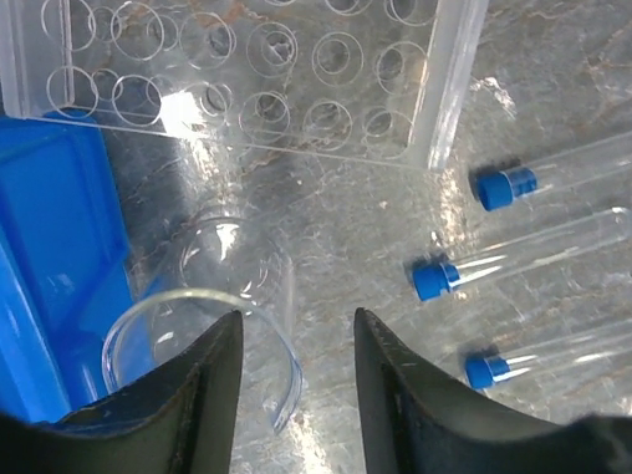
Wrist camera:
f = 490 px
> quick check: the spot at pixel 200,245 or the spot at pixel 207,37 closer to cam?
the spot at pixel 207,37
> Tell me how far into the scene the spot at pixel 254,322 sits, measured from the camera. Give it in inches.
around 8.3 in
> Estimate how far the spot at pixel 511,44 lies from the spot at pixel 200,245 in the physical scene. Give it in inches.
around 5.4 in
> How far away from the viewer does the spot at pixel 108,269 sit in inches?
around 6.8 in
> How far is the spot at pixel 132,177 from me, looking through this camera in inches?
around 7.3 in
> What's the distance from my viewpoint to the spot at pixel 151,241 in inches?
around 7.7 in
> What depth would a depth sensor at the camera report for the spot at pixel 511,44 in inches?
around 6.8 in
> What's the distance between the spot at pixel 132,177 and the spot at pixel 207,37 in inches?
around 2.3 in
